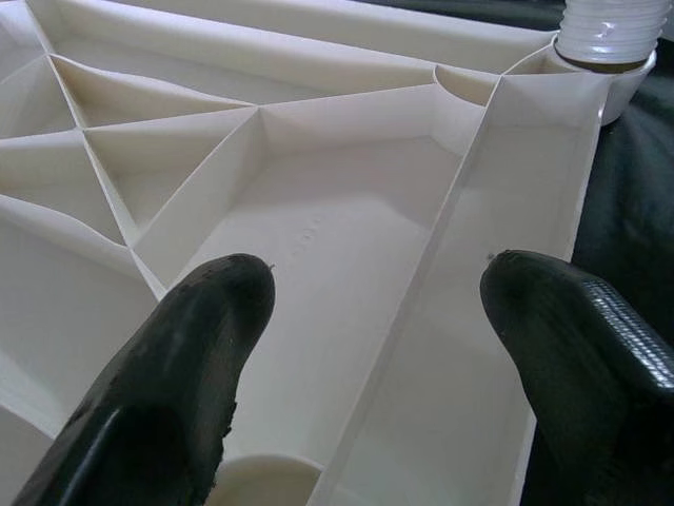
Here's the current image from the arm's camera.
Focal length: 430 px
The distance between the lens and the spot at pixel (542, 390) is 7.6 cm.
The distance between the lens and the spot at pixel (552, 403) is 7.3 cm.
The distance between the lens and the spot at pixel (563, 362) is 6.9 cm.
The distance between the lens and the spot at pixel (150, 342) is 6.2 cm.
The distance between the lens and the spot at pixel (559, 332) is 7.0 cm.
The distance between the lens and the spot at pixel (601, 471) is 6.1 cm.
